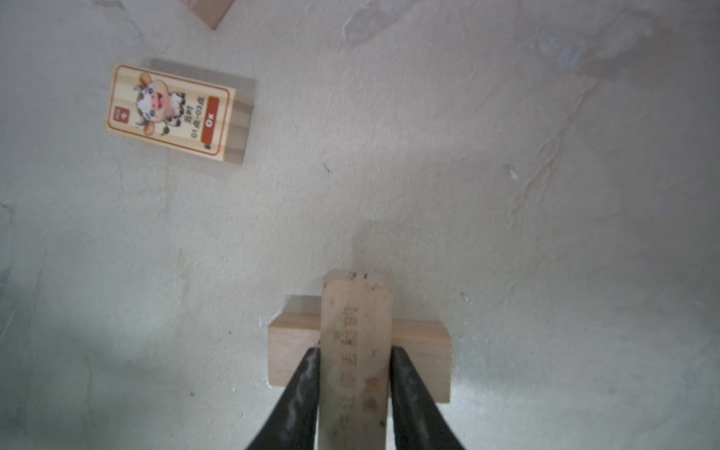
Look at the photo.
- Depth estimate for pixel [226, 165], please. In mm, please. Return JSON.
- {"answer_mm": 122}
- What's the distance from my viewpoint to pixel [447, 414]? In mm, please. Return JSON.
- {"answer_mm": 113}
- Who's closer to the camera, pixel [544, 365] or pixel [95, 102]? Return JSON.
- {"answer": "pixel [544, 365]"}
